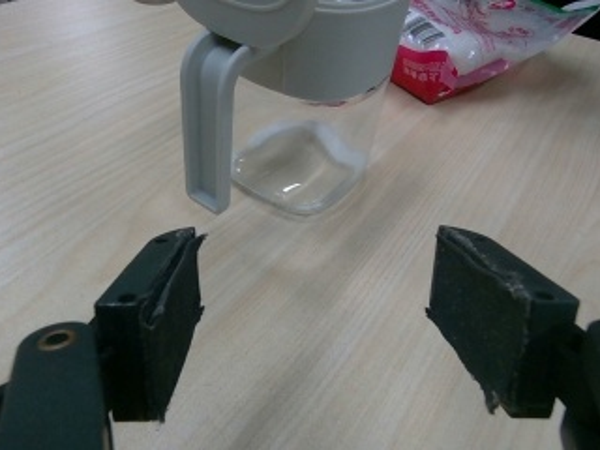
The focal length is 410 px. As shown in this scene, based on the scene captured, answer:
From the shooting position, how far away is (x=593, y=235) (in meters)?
0.23

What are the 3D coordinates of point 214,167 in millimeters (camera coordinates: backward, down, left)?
(-166, -24, 35)

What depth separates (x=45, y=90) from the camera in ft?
0.92

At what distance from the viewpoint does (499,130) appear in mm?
299

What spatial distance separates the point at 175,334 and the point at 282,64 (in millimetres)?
116

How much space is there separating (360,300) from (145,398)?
0.13m

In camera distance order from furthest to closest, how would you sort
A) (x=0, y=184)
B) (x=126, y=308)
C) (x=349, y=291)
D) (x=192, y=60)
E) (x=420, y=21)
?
(x=420, y=21), (x=0, y=184), (x=349, y=291), (x=192, y=60), (x=126, y=308)

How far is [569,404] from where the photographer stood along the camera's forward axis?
2.64 inches

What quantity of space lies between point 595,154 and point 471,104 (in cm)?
9.1

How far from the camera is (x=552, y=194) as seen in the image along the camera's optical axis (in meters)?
0.25

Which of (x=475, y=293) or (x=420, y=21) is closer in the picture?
(x=475, y=293)

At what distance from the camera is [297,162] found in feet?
0.80

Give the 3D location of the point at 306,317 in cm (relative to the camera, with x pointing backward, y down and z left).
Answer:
(-17.3, 4.0, -0.3)

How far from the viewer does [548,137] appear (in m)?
0.30

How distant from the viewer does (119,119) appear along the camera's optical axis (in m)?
0.26

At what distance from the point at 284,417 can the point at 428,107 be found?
252mm

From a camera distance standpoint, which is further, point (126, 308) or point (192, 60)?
point (192, 60)

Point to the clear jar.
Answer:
[300,104]
